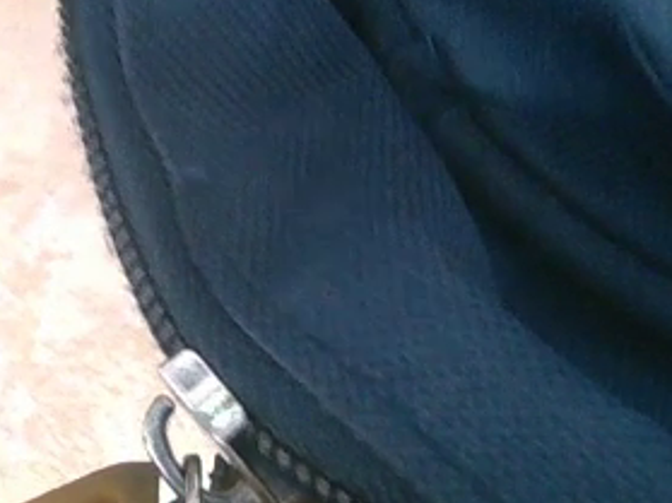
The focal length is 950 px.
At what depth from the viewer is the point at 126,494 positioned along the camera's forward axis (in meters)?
0.08

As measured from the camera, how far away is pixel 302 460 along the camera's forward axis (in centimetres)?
7.2

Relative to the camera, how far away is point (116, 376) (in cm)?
16.2

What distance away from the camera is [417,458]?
6.6cm

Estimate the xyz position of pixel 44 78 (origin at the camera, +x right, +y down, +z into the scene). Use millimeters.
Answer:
(-55, -33, 173)

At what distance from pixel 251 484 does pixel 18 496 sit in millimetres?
107

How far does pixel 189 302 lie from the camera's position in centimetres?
7.3

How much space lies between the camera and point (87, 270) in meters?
0.17

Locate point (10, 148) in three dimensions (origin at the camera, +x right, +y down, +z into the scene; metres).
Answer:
(-0.062, -0.020, 0.175)

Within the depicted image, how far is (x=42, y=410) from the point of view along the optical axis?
16.8 cm

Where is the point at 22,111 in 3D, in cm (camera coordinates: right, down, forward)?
(-6.0, -2.7, 17.5)

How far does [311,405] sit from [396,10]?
43 mm

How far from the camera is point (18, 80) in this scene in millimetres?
176

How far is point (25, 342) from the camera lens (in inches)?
6.70
